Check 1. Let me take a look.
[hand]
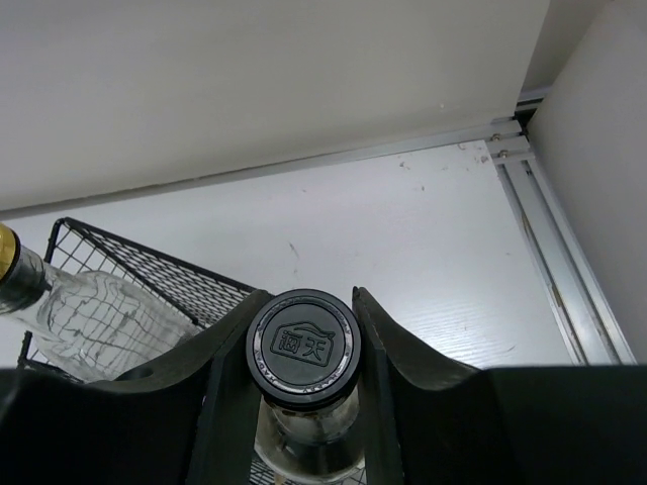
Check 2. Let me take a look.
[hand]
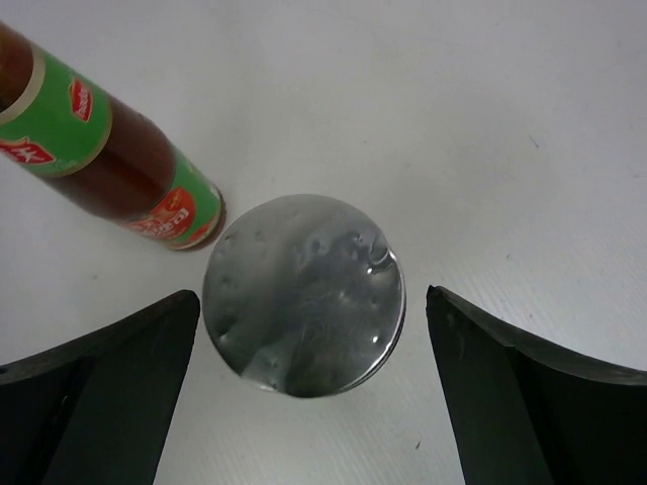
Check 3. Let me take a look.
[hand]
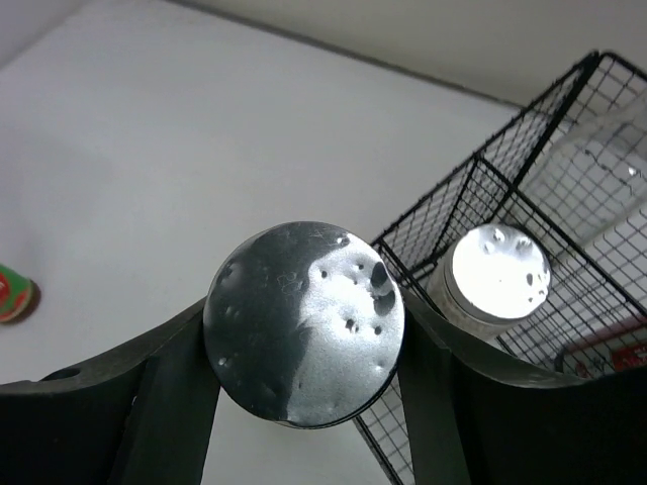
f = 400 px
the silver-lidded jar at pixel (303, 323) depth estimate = 4.3 inches
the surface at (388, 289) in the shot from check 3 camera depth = 4.5 inches
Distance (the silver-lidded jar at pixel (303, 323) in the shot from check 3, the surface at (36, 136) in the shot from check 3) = 23.4 inches
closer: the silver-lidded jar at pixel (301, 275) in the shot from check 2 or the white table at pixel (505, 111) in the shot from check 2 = the silver-lidded jar
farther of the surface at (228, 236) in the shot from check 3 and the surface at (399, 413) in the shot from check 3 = the surface at (228, 236) in the shot from check 3
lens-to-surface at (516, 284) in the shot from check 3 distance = 8.6 inches
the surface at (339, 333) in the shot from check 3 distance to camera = 4.3 inches
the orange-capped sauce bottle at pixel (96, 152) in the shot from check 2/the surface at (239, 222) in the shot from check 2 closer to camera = the surface at (239, 222) in the shot from check 2
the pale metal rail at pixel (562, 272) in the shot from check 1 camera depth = 17.0 inches
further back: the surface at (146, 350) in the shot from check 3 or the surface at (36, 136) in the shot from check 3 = the surface at (36, 136) in the shot from check 3
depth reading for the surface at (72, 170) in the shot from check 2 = 5.8 inches
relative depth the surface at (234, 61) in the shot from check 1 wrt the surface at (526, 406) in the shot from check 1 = 15.8 inches
